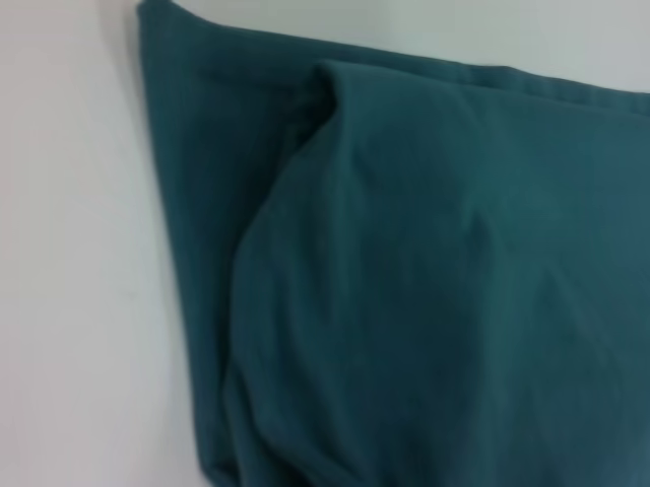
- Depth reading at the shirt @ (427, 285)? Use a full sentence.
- Seen from the camera, the shirt @ (427, 285) lies at a depth of 23.3 cm.
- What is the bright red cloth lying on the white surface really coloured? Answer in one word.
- Teal
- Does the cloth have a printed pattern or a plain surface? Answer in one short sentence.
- The cloth has a plain surface with some soft folds and creases.
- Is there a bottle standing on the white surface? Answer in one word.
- No
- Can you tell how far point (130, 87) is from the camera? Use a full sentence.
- Relative to the camera, point (130, 87) sits at a depth of 21.4 cm.
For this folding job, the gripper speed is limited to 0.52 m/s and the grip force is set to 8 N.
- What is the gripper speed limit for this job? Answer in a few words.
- 0.52 m/s
